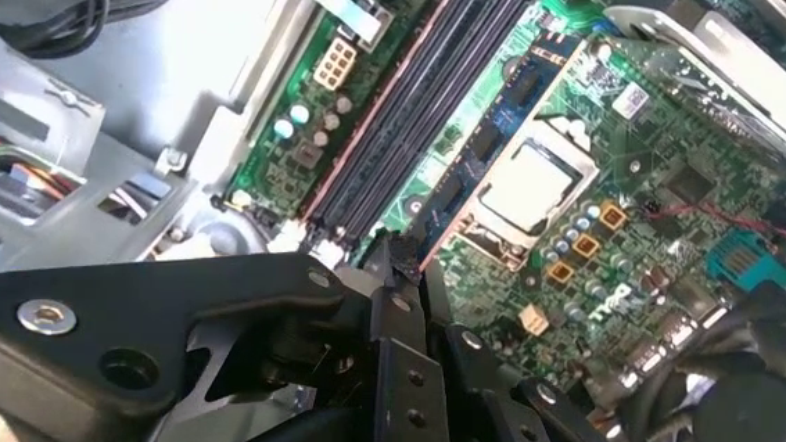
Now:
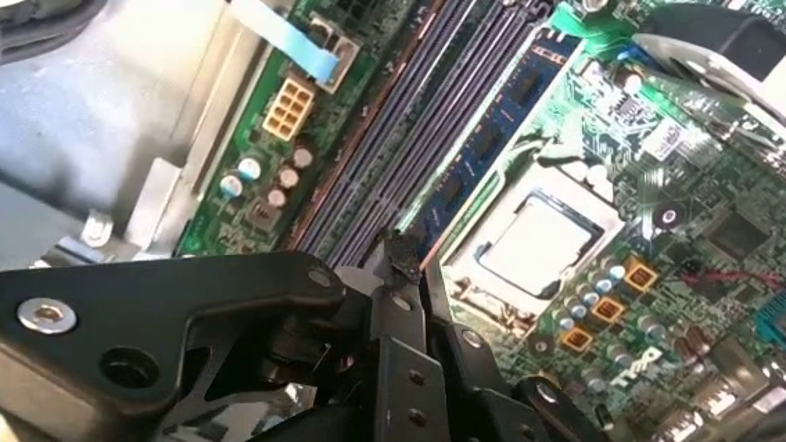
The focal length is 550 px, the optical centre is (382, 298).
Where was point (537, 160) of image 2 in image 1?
[529, 114]
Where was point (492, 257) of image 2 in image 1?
[492, 196]
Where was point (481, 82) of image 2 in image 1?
[488, 47]
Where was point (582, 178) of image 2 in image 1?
[565, 130]
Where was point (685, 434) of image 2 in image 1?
[651, 363]
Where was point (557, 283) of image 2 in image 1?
[545, 221]
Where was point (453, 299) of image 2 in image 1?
[459, 235]
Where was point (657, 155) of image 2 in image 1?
[624, 114]
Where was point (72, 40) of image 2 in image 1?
[157, 8]
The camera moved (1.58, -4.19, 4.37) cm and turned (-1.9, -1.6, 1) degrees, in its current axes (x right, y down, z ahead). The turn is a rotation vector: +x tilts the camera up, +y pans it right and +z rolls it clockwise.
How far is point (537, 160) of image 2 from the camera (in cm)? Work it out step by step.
In image 1: (529, 114)
Lens distortion: small
With the camera's turn undone = (529, 114) rotated by (1.9, 1.6, -1) degrees = (544, 89)
Parallax in y = 89 − 160 = -71 px
Pixels from centre = 89 − 298 = -209 px
Depth = (focal length × move down − pixels from centre × move ahead) / parallax = (550 × (-4.19) − (-209) × 4.37) / (-71) = (-2304.5 − (-913.33)) / (-71) = -1391.17 / (-71) = 19.6 cm
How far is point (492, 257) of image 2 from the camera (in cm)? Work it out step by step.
In image 1: (492, 196)
Lens distortion: small
With the camera's turn undone = (492, 196) rotated by (1.9, 1.6, -1) degrees = (507, 174)
Parallax in y = 174 − 257 = -83 px
Pixels from centre = 174 − 298 = -124 px
Depth = (focal length × move down − pixels from centre × move ahead) / parallax = (550 × (-4.19) − (-124) × 4.37) / (-83) = (-2304.5 − (-541.88)) / (-83) = -1762.62 / (-83) = 21.2 cm
